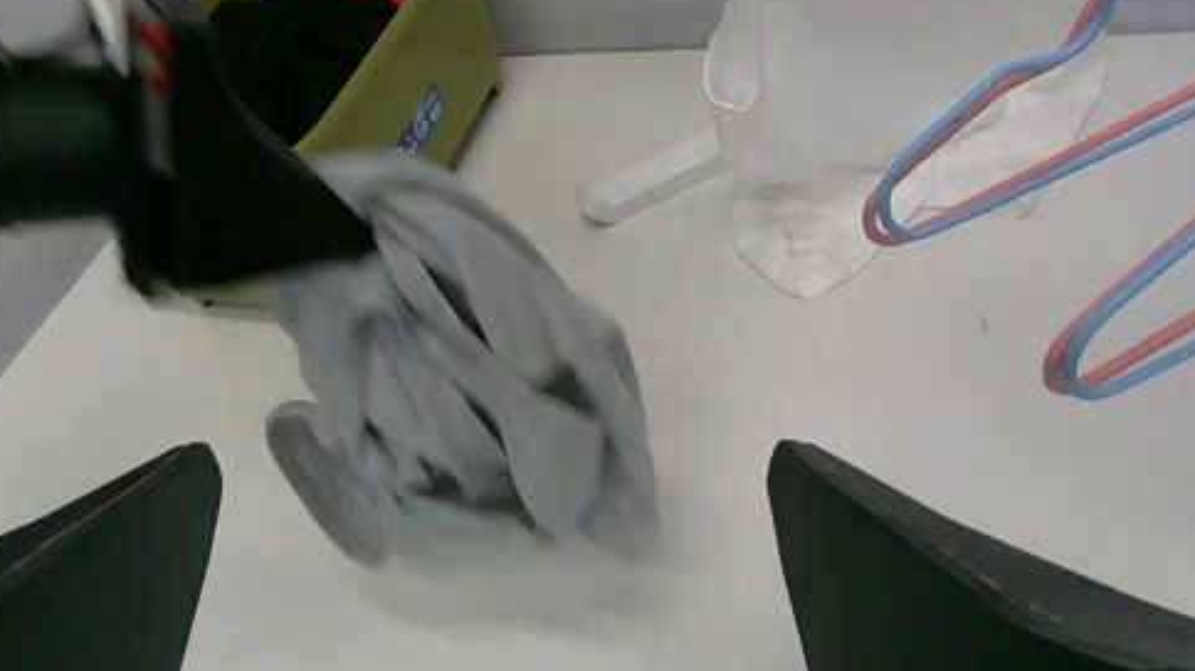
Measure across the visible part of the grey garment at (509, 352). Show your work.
True size ≈ 15.3 cm
Endpoints: (301, 361), (627, 348)
Size in the image = √((627 − 301)² + (361 − 348)²) = 326 px
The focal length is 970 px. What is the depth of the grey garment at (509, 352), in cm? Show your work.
Depth = focal length × true size / size in the image = 970 × 15.3 / 326 = 45.5 cm
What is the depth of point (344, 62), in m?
0.773
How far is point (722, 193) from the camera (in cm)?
73.4
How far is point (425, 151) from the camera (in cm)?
79.4
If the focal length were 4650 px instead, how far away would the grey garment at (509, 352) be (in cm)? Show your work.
Depth = focal length × true size / size in the image = 4650 × 15.3 / 326 = 218.2 cm
